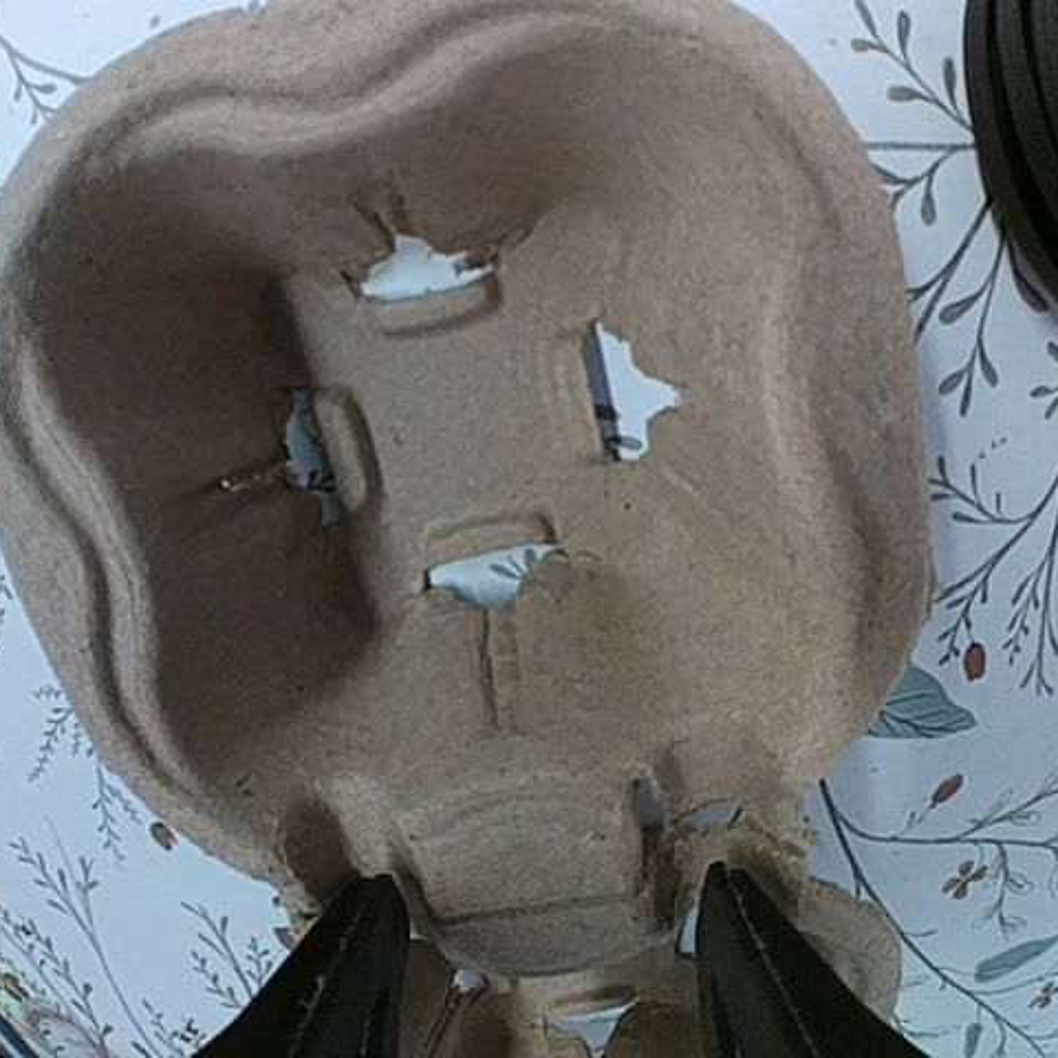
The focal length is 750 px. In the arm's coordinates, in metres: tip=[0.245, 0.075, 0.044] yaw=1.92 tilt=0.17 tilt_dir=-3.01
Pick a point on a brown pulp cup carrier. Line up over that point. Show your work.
Brown pulp cup carrier: at (653, 175)
Where the gripper would land: (546, 908)
Gap right in the image ≈ 0.016 m
Gap up in the image ≈ 0.093 m
Image right, in the arm's axes = (cos(yaw), sin(yaw)) = (cos(1.92), sin(1.92)) = (-0.342, 0.940)
Image up, in the arm's axes = (-sin(yaw), cos(yaw)) = (-0.940, -0.342)
Move = gap right × image right + gap up × image up = 0.016 × (-0.342, 0.940) + 0.093 × (-0.940, -0.342) = (-0.093, -0.017) m
Target = tip + move = (0.245, 0.075) + (-0.093, -0.017) = (0.152, 0.058) m
Length of the move = √((-0.093)² + (-0.017)²) = 0.095 m
Lined up already (within 0.02 m)? 0.095 ≥ 0.02, so no
